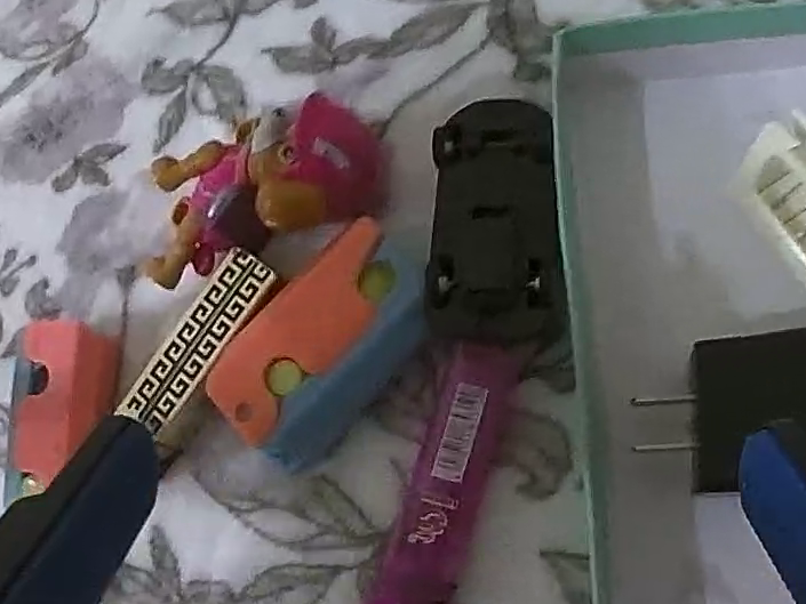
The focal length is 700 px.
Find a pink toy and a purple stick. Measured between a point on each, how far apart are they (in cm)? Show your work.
Pink toy: pixel (300, 170), depth ~ 20.1 cm
Purple stick: pixel (427, 552), depth ~ 16.8 cm
Offset in the image plane ~ 10.7 cm
Depth offset = 20.1 - 16.8 = 3.3 cm
Distance = sqrt(offset in the image plane**2 + depth offset**2) = sqrt(10.7**2 + 3.3**2) = 11.2 cm
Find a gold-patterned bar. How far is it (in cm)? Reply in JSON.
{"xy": [166, 397], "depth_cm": 19.6}
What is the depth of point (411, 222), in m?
0.22
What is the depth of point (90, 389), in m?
0.20
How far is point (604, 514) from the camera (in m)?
0.16
